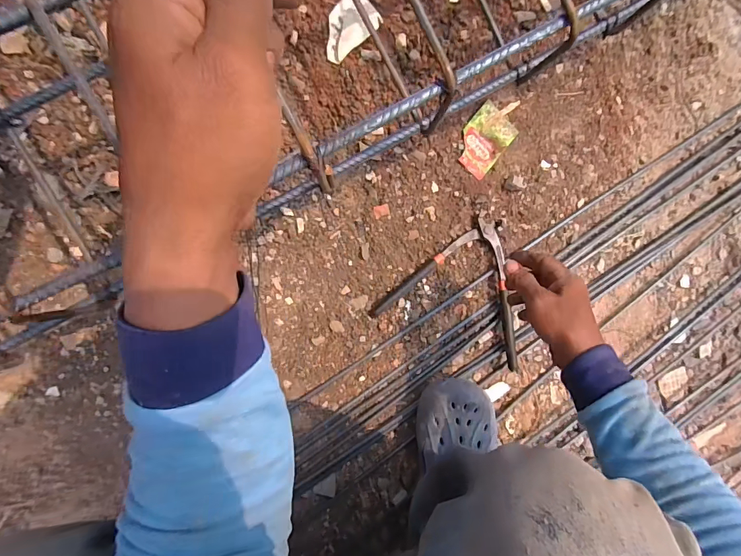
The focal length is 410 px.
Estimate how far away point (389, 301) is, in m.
0.564
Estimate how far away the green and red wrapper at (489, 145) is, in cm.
58.5
